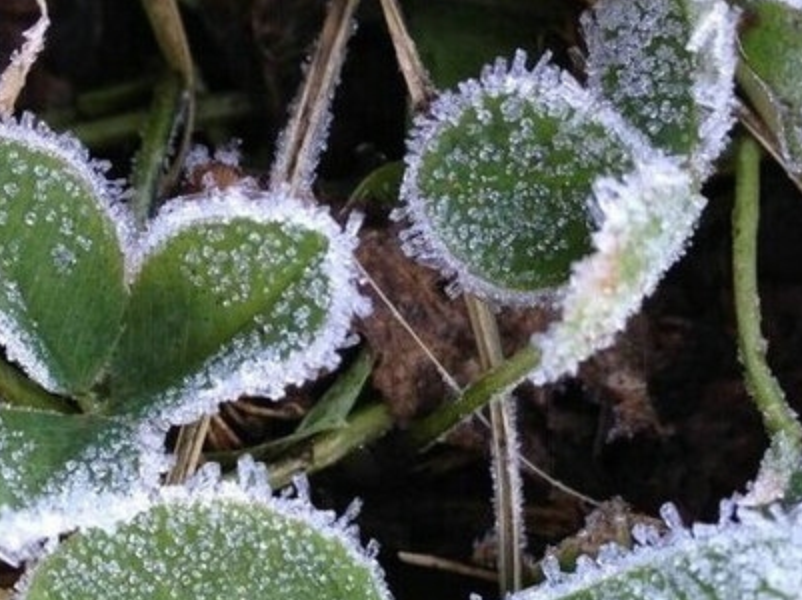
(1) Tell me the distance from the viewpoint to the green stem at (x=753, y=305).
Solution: about 127mm
